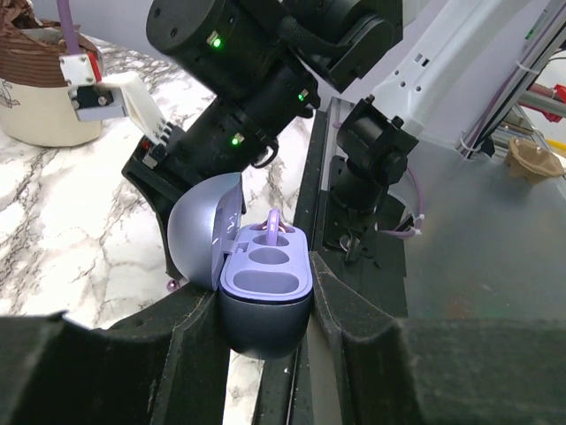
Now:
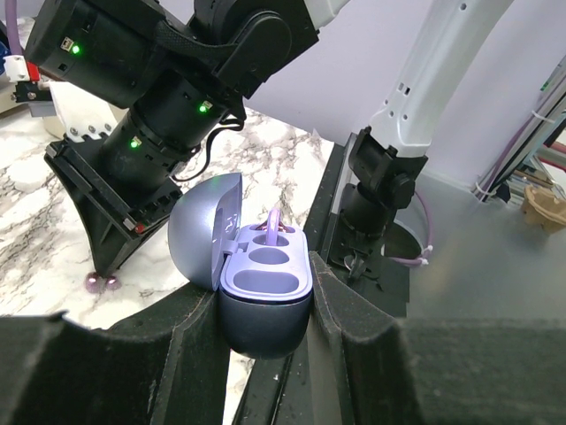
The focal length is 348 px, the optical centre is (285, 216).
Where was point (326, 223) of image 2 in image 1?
[317, 201]
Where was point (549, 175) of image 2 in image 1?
[529, 121]
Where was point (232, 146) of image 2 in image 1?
hidden
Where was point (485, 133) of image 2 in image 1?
[469, 88]
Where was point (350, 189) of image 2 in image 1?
[338, 161]
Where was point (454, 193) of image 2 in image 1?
[439, 152]
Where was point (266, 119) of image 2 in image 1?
hidden
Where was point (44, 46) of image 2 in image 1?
moved
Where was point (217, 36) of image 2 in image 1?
moved
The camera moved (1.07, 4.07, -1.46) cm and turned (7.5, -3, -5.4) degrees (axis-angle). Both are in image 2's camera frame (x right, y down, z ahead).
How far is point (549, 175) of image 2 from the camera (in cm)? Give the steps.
In image 1: (529, 121)
Lens distortion: small
Without the rotation = (529, 121) rotated by (-7.5, 3, 5.4) degrees = (557, 190)
Disparity in y = 190 - 175 = 15 px
Pixels from centre = 190 - 216 = -26 px
Depth = (focal length * move down - pixels from centre * move ahead) / disparity = (348 * 4.07 - (-26) * (-1.46)) / 15 = (1416.36 - 37.96) / 15 = 1378.4 / 15 = 91.9 cm
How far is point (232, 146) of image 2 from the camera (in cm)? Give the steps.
In image 1: hidden, so can't triangulate
Depth ~ 58.5 cm
